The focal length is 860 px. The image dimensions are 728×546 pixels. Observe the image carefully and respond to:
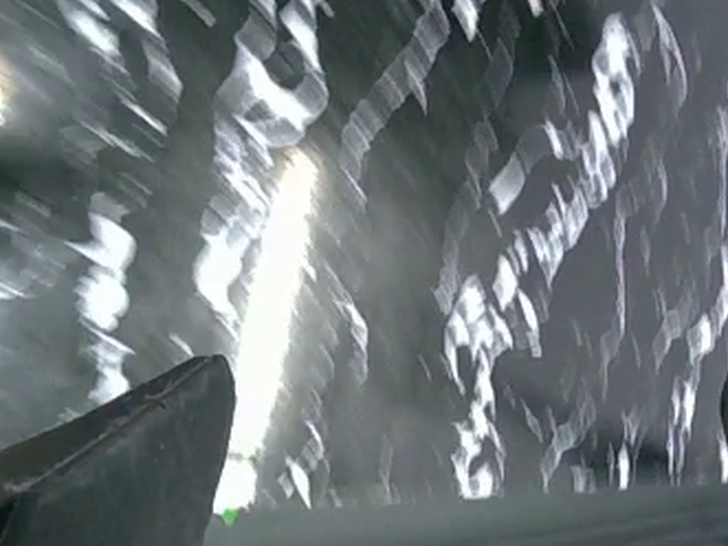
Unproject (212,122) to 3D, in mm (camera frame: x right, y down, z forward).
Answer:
(-43, -44, 256)

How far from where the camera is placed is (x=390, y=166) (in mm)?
296

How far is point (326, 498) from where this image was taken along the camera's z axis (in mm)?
314

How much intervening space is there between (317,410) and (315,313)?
0.035 m

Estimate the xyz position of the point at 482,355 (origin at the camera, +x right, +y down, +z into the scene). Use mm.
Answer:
(48, 33, 344)

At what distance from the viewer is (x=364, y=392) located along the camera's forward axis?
31.2 centimetres

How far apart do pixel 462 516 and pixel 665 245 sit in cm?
16.1

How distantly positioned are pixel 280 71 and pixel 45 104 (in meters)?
0.068

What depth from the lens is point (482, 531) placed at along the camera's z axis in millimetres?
370

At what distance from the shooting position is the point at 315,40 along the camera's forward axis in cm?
26.9

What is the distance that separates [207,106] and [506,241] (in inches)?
5.31

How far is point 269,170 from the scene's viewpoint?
0.270 m

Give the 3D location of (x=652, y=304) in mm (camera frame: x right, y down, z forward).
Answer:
(141, 16, 405)

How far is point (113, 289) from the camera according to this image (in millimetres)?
252

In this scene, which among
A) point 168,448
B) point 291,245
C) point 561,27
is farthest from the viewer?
point 561,27

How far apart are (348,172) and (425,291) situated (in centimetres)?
5.8

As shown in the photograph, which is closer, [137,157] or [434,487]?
[137,157]

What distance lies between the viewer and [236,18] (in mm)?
253

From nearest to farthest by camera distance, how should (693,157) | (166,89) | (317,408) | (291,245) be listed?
(166,89)
(291,245)
(317,408)
(693,157)

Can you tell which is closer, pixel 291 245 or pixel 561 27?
pixel 291 245

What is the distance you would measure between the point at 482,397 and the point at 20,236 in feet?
0.618

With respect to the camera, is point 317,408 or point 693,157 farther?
point 693,157

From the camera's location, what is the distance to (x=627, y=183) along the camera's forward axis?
374mm
